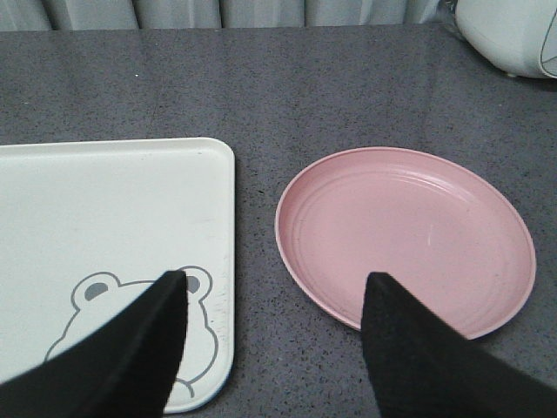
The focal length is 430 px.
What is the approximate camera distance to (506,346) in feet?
0.995

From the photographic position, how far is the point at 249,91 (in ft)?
1.773

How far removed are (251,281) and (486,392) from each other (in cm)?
28.2

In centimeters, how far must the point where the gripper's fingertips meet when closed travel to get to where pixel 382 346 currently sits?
3.1

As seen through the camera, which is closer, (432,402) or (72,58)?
(432,402)

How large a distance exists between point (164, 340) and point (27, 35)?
0.712 metres

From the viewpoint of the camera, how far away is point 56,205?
39.3cm

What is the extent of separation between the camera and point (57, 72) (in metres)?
0.571

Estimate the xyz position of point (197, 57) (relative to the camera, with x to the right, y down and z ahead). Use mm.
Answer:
(-112, -192, 603)

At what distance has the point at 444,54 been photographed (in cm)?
60.8

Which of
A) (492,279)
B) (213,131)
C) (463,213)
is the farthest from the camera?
(213,131)

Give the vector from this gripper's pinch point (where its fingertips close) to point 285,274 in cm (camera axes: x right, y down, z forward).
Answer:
(0.5, 3.3, 22.4)

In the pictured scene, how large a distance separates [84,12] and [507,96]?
598 millimetres

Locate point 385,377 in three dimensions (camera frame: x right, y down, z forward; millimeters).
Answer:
(25, 42, 101)

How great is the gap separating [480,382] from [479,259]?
306 millimetres

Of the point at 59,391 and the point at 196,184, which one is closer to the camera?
the point at 59,391

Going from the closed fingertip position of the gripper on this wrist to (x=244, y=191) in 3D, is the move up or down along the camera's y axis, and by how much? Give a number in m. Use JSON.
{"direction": "up", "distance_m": 0.035}

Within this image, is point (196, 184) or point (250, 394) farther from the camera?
point (196, 184)

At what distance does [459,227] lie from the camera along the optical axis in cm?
37.0

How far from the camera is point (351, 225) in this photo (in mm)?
374

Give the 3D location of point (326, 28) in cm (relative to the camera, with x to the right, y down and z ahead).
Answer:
(7.4, -25.9, 66.9)

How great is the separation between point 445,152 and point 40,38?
23.26 inches

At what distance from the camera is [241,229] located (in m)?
0.378

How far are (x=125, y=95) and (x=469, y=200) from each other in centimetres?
40.6

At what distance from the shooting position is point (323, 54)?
1.995 feet

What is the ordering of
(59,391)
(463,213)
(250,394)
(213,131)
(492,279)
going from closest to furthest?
(59,391), (250,394), (492,279), (463,213), (213,131)

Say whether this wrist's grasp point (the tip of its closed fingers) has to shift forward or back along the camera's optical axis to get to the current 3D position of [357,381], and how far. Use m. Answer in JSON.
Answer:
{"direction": "forward", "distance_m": 0.166}
